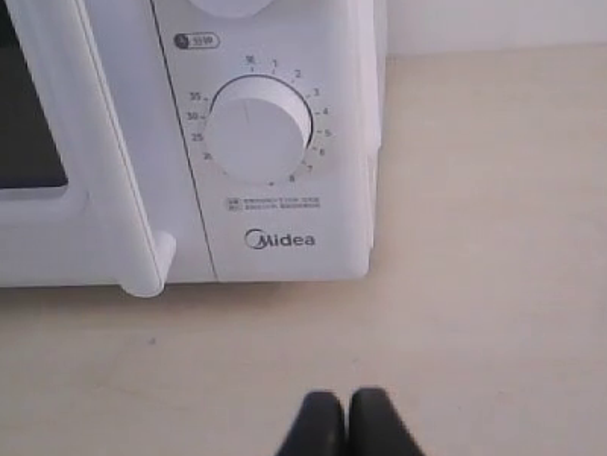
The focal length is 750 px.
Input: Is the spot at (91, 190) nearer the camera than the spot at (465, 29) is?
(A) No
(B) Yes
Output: (B)
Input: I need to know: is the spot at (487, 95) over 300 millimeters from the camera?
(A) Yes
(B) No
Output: (A)
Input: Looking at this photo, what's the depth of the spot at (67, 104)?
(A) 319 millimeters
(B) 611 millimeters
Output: (A)
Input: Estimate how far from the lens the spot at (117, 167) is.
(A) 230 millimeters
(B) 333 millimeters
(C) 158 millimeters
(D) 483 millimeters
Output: (B)
